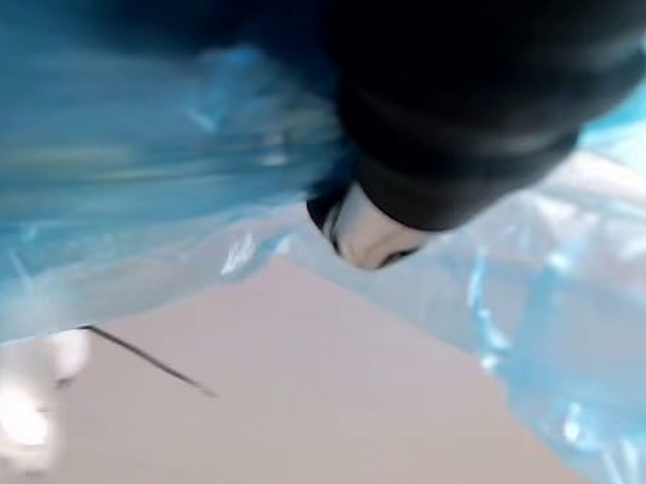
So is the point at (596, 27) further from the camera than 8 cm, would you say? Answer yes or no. no
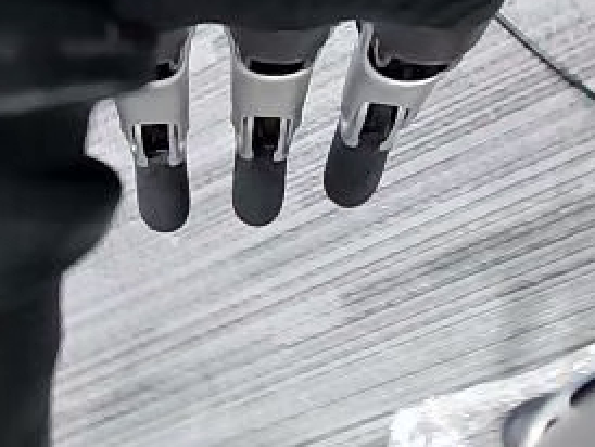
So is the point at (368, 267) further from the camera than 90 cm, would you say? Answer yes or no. no
